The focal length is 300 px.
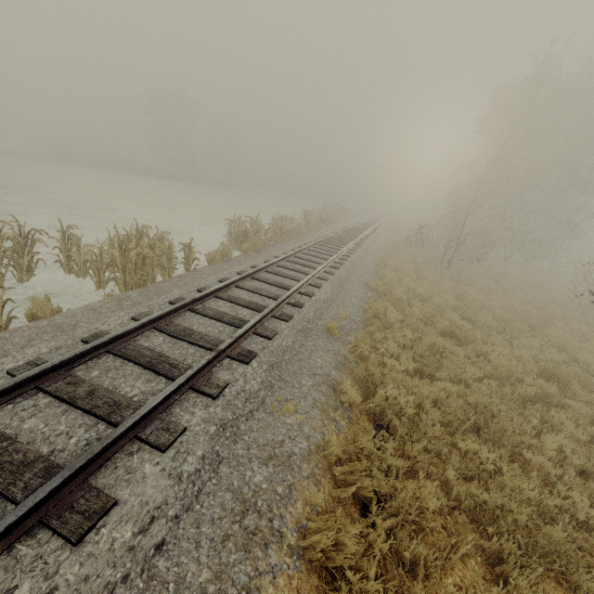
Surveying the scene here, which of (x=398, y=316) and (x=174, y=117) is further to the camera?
(x=174, y=117)

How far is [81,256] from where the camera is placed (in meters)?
8.23

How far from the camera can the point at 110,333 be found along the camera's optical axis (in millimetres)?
5051

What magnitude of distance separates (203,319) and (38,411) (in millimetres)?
3086

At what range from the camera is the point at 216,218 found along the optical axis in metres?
23.0

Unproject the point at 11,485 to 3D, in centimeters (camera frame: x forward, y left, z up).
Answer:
(268, 257, -170)

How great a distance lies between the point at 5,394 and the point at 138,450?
176 centimetres

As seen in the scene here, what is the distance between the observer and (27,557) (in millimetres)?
2303

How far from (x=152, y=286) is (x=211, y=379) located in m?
4.34

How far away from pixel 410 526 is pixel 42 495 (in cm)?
385

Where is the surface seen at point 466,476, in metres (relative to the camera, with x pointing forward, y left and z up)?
(4.57, -2.61, -2.77)

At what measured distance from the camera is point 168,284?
7922mm

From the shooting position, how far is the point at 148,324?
17.9ft

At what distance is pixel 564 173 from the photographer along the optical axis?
77.4 ft

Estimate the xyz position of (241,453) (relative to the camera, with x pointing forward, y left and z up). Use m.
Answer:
(3.69, 0.69, -1.94)

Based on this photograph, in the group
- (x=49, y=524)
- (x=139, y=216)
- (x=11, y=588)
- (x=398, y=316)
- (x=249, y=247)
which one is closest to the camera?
(x=11, y=588)

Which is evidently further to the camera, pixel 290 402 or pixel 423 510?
pixel 290 402

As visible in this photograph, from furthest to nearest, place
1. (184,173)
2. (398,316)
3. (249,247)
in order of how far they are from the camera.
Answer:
(184,173), (249,247), (398,316)

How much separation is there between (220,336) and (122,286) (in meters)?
3.98

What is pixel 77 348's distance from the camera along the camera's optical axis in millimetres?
4621

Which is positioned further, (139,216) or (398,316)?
(139,216)

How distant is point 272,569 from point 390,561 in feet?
5.12

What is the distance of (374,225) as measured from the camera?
3145 centimetres
